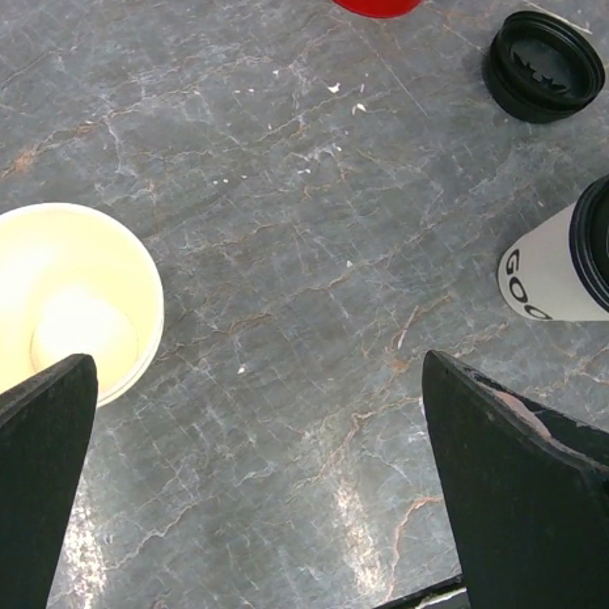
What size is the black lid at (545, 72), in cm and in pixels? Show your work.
True span ~ 9.2 cm
Edge pixels: (492, 40), (590, 100)
Span in pixels = sqrt((590 - 492)**2 + (100 - 40)**2) = 115 px
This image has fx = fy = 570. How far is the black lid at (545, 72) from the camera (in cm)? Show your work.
Distance from the camera = focal length * true span / span in pixels = 570 * 9.2 / 115 = 45.6 cm
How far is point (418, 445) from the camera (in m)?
0.371
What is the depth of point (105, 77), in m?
0.402
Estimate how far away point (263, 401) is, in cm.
36.1
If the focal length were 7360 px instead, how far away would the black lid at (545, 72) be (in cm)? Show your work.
Distance from the camera = focal length * true span / span in pixels = 7360 * 9.2 / 115 = 588.8 cm
